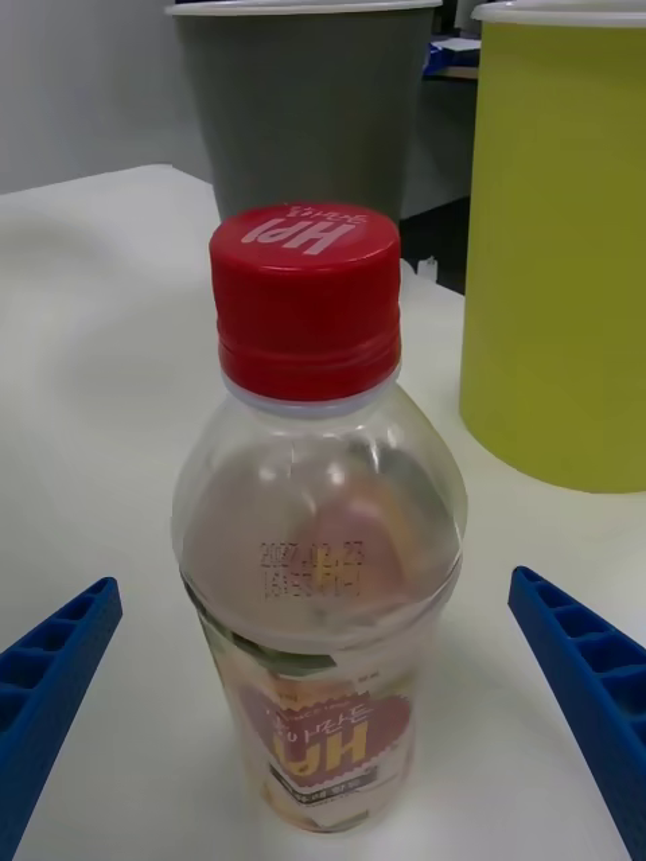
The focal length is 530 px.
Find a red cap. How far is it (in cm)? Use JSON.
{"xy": [307, 297], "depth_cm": 7.6}
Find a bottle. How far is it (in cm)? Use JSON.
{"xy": [318, 540], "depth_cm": 9.7}
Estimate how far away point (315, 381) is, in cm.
8.4
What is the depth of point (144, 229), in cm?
71.0
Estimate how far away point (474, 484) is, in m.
0.34
